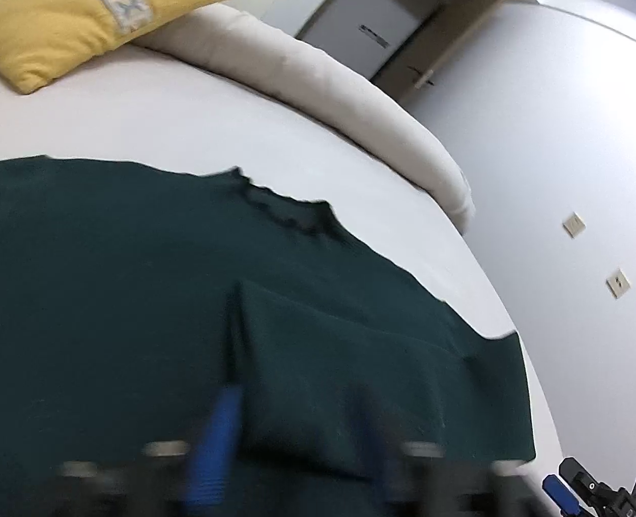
Give me the range from the camera to the long cream bolster at (317, 88). (Unit: cm) Round it. Digits only. 58
how far away is the white bed at (138, 124) from the camera in this shot
(Unit: cm) Round it. Digits only. 26
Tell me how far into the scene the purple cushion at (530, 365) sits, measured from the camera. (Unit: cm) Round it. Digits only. Purple cushion not found.
Locate a dark green sweater and estimate the distance from the camera (cm). (62, 287), 13 cm
